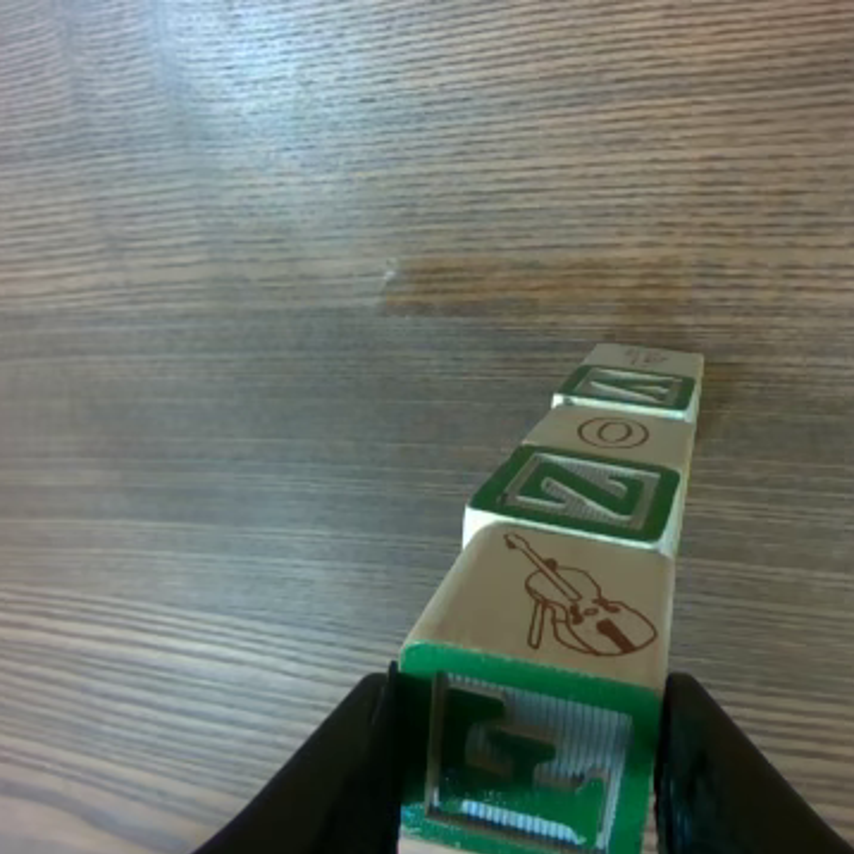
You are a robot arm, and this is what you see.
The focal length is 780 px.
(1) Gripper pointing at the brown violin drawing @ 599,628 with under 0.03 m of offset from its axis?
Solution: yes
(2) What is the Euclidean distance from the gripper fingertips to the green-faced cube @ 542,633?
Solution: 0.012 m away.
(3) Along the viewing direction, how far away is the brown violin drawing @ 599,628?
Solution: The brown violin drawing @ 599,628 sits about 0.092 m away.
